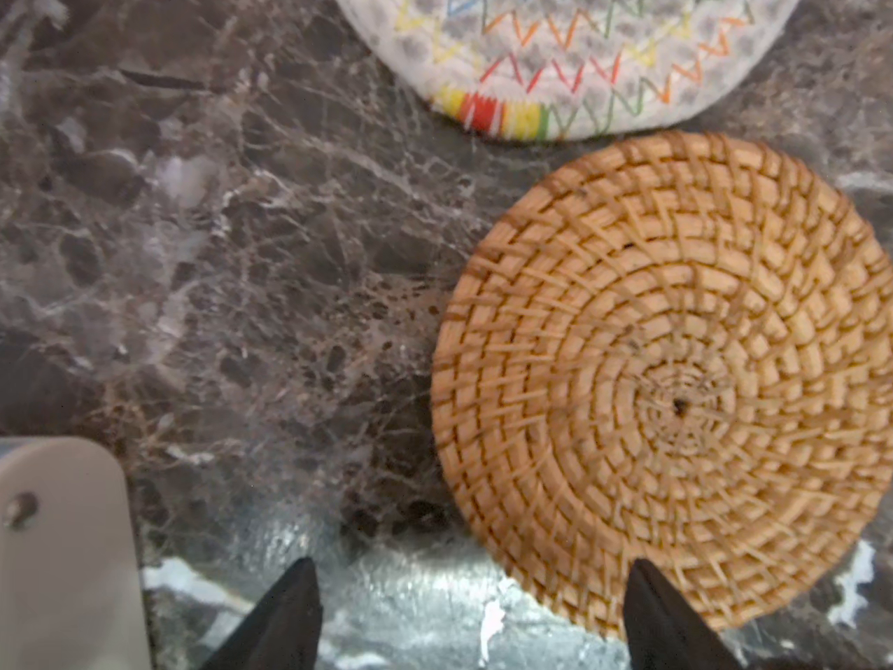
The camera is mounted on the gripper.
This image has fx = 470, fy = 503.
Relative to the end effector, the cork coaster @ 670,389 falls on the right.
Aligning the fingers with the cork coaster @ 670,389, as seen in the wrist camera, takes a vertical move of 2.7 cm up.
